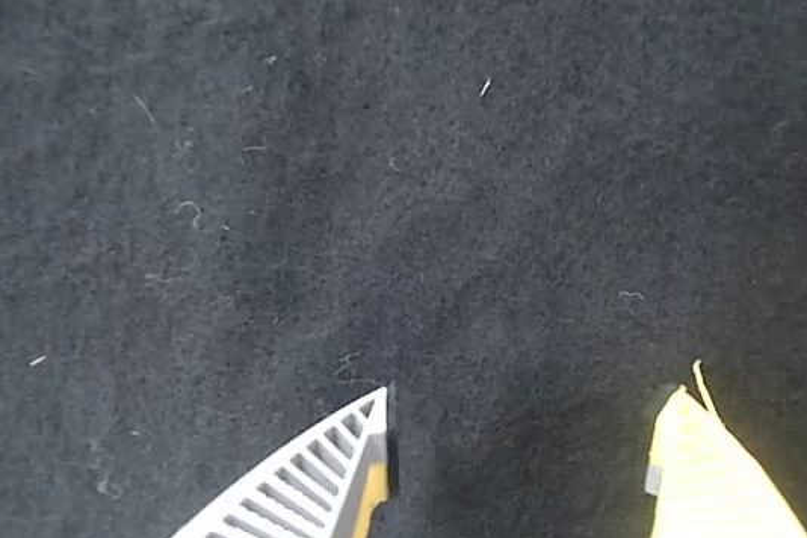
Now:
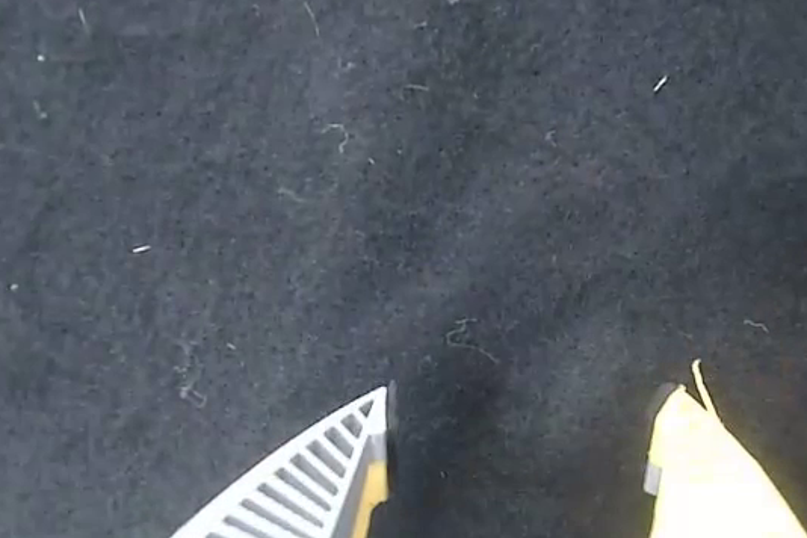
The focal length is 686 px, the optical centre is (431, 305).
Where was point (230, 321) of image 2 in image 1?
[129, 409]
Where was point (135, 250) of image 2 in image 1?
[32, 363]
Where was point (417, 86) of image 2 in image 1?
[255, 148]
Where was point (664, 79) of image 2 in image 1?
[488, 82]
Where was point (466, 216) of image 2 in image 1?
[329, 258]
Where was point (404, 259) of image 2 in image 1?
[277, 313]
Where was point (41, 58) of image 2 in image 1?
out of view
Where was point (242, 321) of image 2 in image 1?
[140, 407]
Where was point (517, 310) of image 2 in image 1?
[397, 335]
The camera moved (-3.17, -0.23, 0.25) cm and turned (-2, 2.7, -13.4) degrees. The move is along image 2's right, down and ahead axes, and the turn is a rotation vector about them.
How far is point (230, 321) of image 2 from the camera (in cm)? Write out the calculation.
In image 1: (129, 409)
Lens distortion: small
With the camera's turn undone = (129, 409) rotated by (2, -2.7, 13.4) degrees = (77, 309)
Parallax in x = 77 − 230 = -153 px
Pixels from centre = 77 − 431 = -354 px
Depth = (focal length × move right − pixels from centre × move ahead) / parallax = (686 × (-3.17) − (-354) × 0.25) / (-153) = (-2174.62 − (-88.5)) / (-153) = -2086.12 / (-153) = 13.6 cm
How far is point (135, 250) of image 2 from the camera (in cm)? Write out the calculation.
In image 1: (32, 363)
Lens distortion: small
With the camera's turn undone = (32, 363) rotated by (2, -2.7, 13.4) degrees = (-12, 240)
Parallax in x = -12 − 135 = -147 px
Pixels from centre = -12 − 431 = -443 px
Depth = (focal length × move right − pixels from centre × move ahead) / parallax = (686 × (-3.17) − (-443) × 0.25) / (-147) = (-2174.62 − (-110.75)) / (-147) = -2063.87 / (-147) = 14.0 cm
